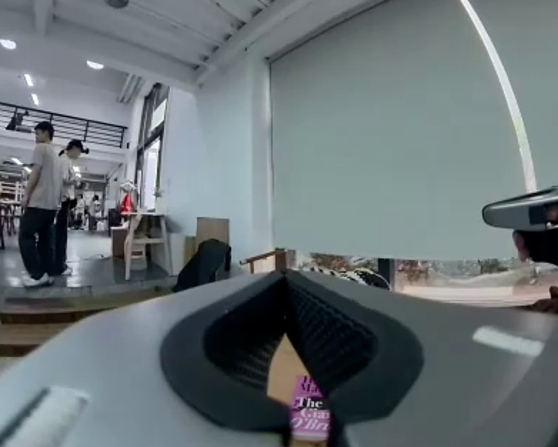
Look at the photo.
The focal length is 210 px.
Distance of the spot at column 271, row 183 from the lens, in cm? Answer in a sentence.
Looking through the camera, the spot at column 271, row 183 is about 184 cm away.
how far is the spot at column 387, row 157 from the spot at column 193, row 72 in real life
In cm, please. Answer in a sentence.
The spot at column 193, row 72 and the spot at column 387, row 157 sit about 256 cm from each other.
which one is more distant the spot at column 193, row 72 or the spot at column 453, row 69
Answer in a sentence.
For the spot at column 193, row 72 versus the spot at column 453, row 69, the deeper object is the spot at column 193, row 72.
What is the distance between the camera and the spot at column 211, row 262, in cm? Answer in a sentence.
The distance between the lens and the spot at column 211, row 262 is 150 cm.
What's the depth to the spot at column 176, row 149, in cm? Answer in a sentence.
The distance from the camera to the spot at column 176, row 149 is 278 cm.
